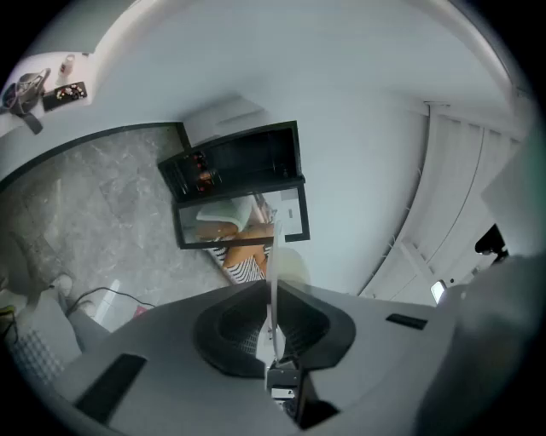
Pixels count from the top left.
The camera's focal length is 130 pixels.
Would you say the spot at pixel 202,221 or the spot at pixel 319,155 is farther from the camera?
=> Farther: the spot at pixel 319,155
The spot at pixel 181,257 — depth?
=> Approximately 34.4 inches.
depth of the spot at pixel 204,217
=> Its depth is about 35.0 inches.
Distance of the spot at pixel 339,168 relative to the spot at pixel 319,155?
=> They're about 10.3 inches apart.
Compute the depth of the spot at pixel 269,110 in camera coordinates.
=> Depth: 33.9 inches.
What depth would a depth sensor at the camera report for the spot at pixel 374,191?
=> Looks like 51.2 inches.
Tell me how far it is between the spot at pixel 202,221 and the spot at pixel 269,110.
=> I get 40.6 inches.
